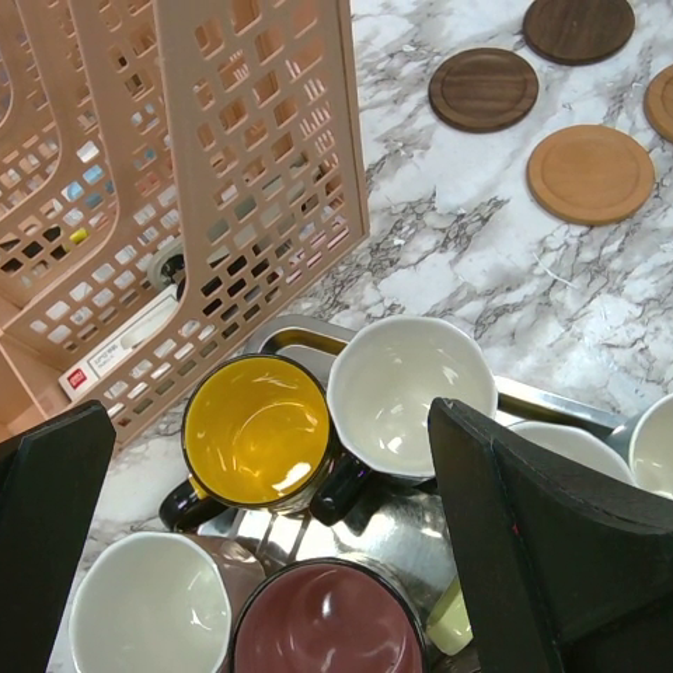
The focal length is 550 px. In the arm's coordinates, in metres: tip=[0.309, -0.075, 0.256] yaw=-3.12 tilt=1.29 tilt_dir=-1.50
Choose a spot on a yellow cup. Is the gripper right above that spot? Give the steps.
Yellow cup: at (257, 431)
Spot straight below the gripper: (331, 493)
Gap right in the image ≈ -0.061 m
Gap up in the image ≈ 0.057 m
Image right, in the arm's axes = (cos(yaw), sin(yaw)) = (cos(-3.12), sin(-3.12)) = (-1.000, -0.022)
Image up, in the arm's axes = (-sin(yaw), cos(yaw)) = (0.022, -1.000)
Move = gap right × image right + gap up × image up = -0.061 × (-1.000, -0.022) + 0.057 × (0.022, -1.000) = (0.062, -0.056) m
New position = tip + move = (0.309, -0.075) + (0.062, -0.056) = (0.371, -0.131) m
Distance to move = √(0.062² + (-0.056)²) = 0.084 m
Lined up (within 0.02 m)? 0.084 ≥ 0.02, so no
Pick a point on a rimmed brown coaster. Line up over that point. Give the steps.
Rimmed brown coaster: at (484, 90)
Spot straight below the gripper: (331, 493)
Gap right in the image ≈ 0.134 m
Gap up in the image ≈ 0.339 m
Image right, in the arm's axes = (cos(yaw), sin(yaw)) = (cos(-3.12), sin(-3.12)) = (-1.000, -0.022)
Image up, in the arm's axes = (-sin(yaw), cos(yaw)) = (0.022, -1.000)
Move = gap right × image right + gap up × image up = 0.134 × (-1.000, -0.022) + 0.339 × (0.022, -1.000) = (-0.127, -0.342) m
New position = tip + move = (0.309, -0.075) + (-0.127, -0.342) = (0.182, -0.417) m
Distance to move = √((-0.127)² + (-0.342)²) = 0.365 m
Lined up before moving (within 0.02 m)? 0.365 ≥ 0.02, so no
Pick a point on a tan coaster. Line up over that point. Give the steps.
Tan coaster: at (590, 174)
Spot straight below the gripper: (331, 493)
Gap right in the image ≈ 0.200 m
Gap up in the image ≈ 0.243 m
Image right, in the arm's axes = (cos(yaw), sin(yaw)) = (cos(-3.12), sin(-3.12)) = (-1.000, -0.022)
Image up, in the arm's axes = (-sin(yaw), cos(yaw)) = (0.022, -1.000)
Move = gap right × image right + gap up × image up = 0.200 × (-1.000, -0.022) + 0.243 × (0.022, -1.000) = (-0.195, -0.247) m
New position = tip + move = (0.309, -0.075) + (-0.195, -0.247) = (0.114, -0.322) m
Distance to move = √((-0.195)² + (-0.247)²) = 0.315 m
Lined up before moving (within 0.02 m)? 0.315 ≥ 0.02, so no
